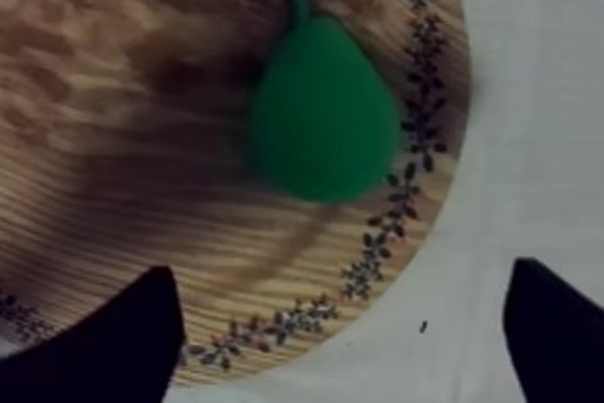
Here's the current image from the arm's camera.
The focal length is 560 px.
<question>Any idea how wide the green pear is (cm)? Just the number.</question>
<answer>6.0</answer>
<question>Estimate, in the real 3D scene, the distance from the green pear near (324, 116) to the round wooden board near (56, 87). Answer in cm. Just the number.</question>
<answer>12.9</answer>
